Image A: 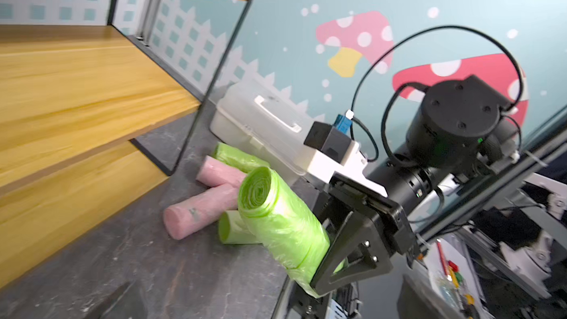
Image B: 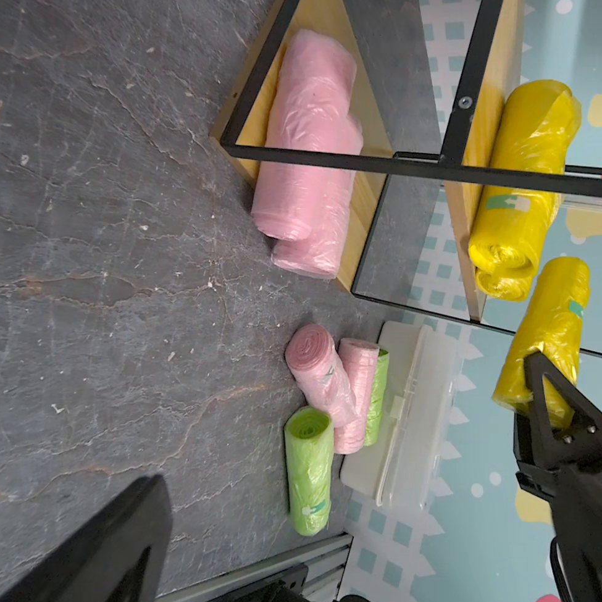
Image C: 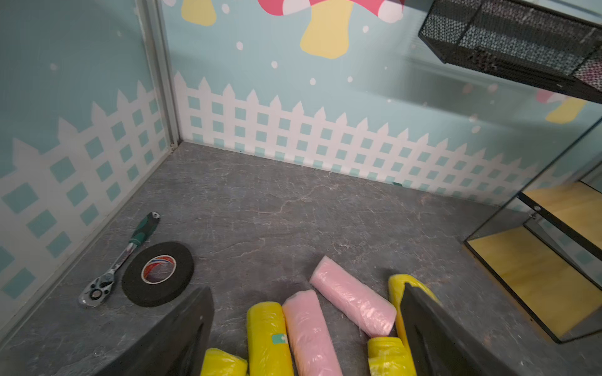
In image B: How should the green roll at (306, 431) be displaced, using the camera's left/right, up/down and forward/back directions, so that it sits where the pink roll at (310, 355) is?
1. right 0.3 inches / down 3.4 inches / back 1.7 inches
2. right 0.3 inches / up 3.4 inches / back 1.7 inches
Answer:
2. right 0.3 inches / up 3.4 inches / back 1.7 inches
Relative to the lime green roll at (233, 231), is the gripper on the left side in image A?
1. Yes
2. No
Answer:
2. No
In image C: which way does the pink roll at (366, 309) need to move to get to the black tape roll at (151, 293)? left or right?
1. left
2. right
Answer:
1. left
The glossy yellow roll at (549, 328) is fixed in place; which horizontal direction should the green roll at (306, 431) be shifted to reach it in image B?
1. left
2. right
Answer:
2. right
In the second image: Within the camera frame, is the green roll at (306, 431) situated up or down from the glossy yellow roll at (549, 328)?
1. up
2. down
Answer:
2. down
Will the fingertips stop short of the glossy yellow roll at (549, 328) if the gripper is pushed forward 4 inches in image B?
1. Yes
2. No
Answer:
1. Yes
